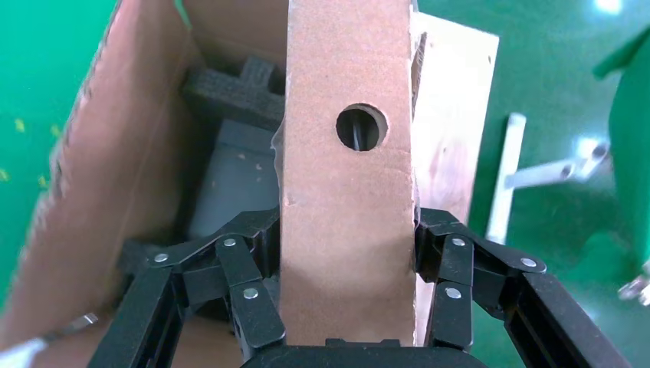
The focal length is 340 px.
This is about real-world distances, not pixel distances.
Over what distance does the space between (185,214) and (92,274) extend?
0.558 feet

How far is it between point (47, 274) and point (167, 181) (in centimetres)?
20.4

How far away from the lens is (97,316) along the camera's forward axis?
418mm

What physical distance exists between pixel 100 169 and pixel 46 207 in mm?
72

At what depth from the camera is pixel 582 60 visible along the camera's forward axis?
796 millimetres

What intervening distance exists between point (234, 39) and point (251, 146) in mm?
161

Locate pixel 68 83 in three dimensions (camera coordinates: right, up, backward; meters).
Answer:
(-0.404, 0.164, -0.517)

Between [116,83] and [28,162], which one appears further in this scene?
[28,162]

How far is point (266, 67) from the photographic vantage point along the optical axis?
1.592 feet

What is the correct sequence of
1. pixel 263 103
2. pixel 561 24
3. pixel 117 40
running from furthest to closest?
pixel 561 24 > pixel 263 103 > pixel 117 40

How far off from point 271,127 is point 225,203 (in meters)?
0.14

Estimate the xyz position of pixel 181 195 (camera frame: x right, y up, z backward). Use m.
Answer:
(-0.234, -0.013, -0.534)

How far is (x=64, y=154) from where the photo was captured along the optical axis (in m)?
0.31

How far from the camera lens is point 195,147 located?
54.8 cm

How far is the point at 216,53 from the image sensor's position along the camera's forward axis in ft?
1.64

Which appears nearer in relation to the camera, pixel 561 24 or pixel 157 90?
pixel 157 90

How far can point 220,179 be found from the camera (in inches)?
21.53

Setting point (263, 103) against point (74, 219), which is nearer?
point (74, 219)

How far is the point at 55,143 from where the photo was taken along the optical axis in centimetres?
51.1

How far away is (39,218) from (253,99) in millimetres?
281

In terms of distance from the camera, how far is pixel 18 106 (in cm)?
50.6

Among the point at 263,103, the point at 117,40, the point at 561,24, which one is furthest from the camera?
the point at 561,24

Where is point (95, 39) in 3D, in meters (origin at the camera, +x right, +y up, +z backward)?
(-0.368, 0.235, -0.525)
